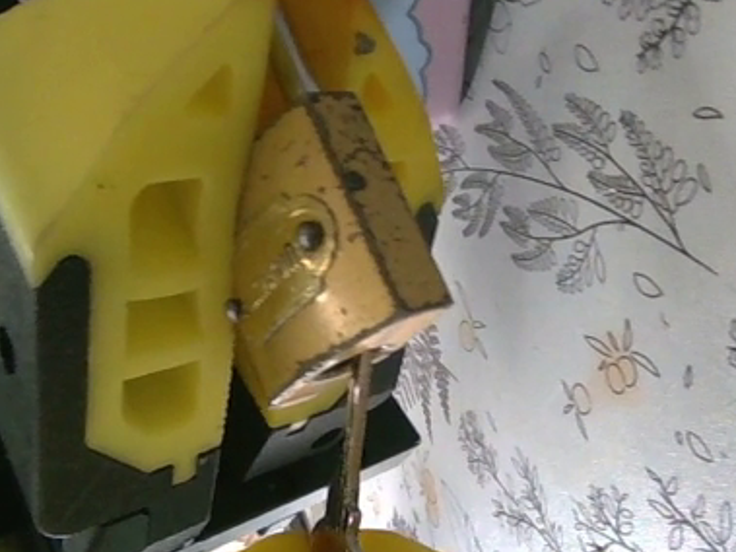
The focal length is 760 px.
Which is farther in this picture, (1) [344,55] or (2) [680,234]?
(2) [680,234]

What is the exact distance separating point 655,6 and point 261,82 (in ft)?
0.190

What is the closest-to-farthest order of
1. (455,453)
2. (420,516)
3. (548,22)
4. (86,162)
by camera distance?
(86,162)
(548,22)
(455,453)
(420,516)

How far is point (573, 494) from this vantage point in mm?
144

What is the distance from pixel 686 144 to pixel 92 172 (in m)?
0.075

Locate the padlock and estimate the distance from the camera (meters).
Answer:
[325, 257], 0.079 meters

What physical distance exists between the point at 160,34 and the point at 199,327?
3.4 centimetres

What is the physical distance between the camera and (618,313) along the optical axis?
122mm

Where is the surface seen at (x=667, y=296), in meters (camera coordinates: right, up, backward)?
(0.042, -0.003, -0.110)

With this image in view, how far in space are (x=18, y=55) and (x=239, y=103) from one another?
0.025 meters

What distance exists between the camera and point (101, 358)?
0.082 metres

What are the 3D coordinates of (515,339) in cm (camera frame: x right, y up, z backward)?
(3.0, -1.3, -16.0)

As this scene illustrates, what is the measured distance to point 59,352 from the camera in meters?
0.078

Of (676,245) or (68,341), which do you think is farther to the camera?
(676,245)

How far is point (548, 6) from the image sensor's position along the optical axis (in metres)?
0.131

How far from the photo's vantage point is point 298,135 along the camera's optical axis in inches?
3.12

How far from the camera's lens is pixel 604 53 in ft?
0.383

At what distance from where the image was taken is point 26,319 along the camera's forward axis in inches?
3.04
